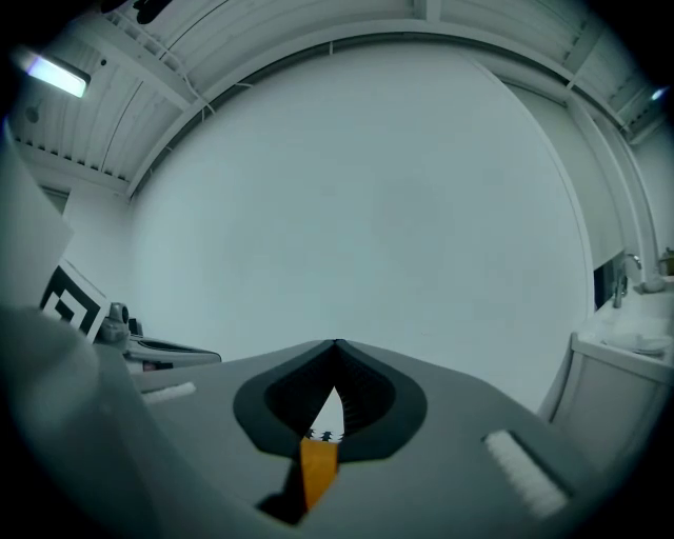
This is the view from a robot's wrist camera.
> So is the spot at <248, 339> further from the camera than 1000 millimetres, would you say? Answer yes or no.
No
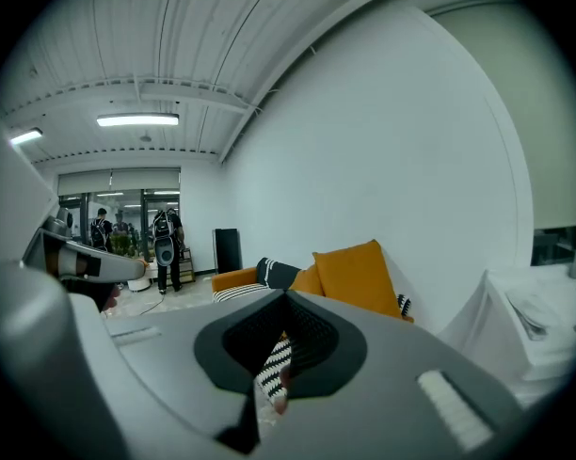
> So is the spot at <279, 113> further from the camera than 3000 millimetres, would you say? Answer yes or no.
No
